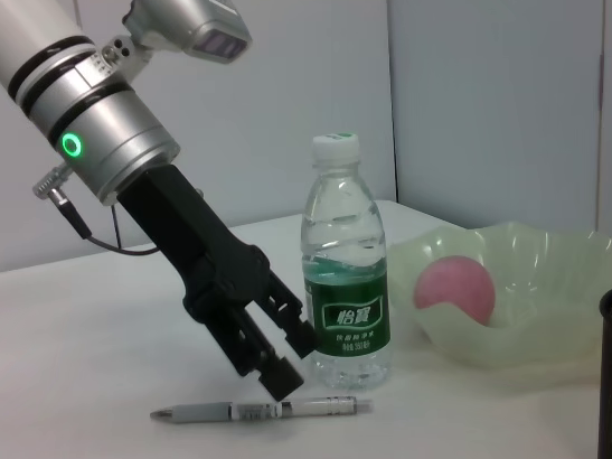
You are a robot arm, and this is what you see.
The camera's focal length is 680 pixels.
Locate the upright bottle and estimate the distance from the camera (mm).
(345,274), 457 millimetres
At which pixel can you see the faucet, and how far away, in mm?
No faucet visible
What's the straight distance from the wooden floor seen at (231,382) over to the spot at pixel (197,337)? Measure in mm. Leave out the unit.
Wooden floor not found
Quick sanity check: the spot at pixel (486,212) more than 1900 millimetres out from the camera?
No
